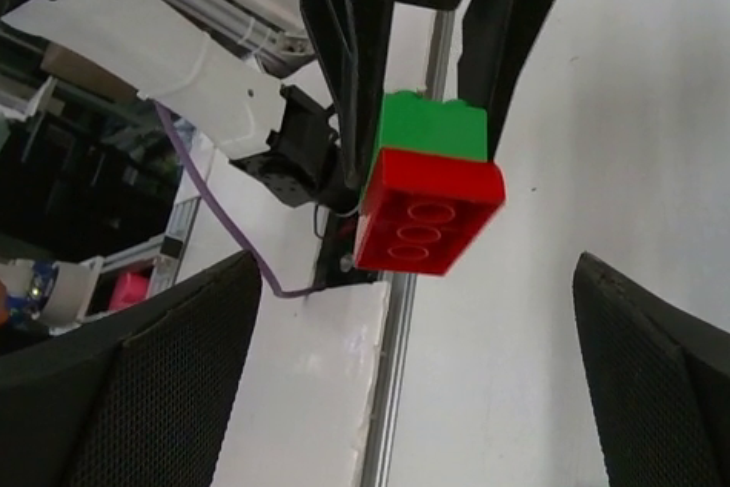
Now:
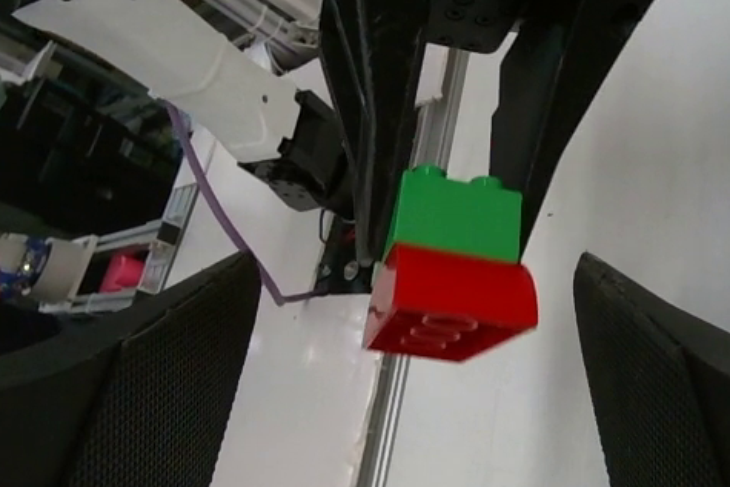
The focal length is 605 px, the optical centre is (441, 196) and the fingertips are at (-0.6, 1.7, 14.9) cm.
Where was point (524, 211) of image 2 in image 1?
[490, 124]
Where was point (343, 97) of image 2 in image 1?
[326, 48]
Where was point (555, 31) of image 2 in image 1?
out of view
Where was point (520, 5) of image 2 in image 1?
out of view
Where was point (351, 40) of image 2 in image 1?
out of view
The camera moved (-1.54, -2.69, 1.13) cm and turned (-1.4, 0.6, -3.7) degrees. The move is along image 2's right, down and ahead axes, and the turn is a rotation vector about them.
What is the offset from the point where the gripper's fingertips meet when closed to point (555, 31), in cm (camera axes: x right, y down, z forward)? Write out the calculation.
In image 1: out of view, so can't triangulate
Depth ~ 15.7 cm
Right of the camera = (x - centre x) * depth / focal length = (555 - 441) * 15.7 / 605 = 3.0 cm
Down from the camera = (y - centre y) * depth / focal length = (31 - 196) * 15.7 / 605 = -4.3 cm
From the fingertips = (right, down, depth) - fingertips = (3.0, -4.3, 15.7) - (-0.6, 1.7, 14.9) = (3.6, -6.0, 0.8) cm
Between the fingers? no
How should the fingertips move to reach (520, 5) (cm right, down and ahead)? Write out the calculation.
In image 1: out of view, so can't triangulate
Depth ~ 18.2 cm
Right of the camera = (x - centre x) * depth / focal length = (520 - 441) * 18.2 / 605 = 2.4 cm
Down from the camera = (y - centre y) * depth / focal length = (5 - 196) * 18.2 / 605 = -5.7 cm
From the fingertips = (right, down, depth) - fingertips = (2.4, -5.7, 18.2) - (-0.6, 1.7, 14.9) = (3.0, -7.4, 3.3) cm
Between the fingers? no
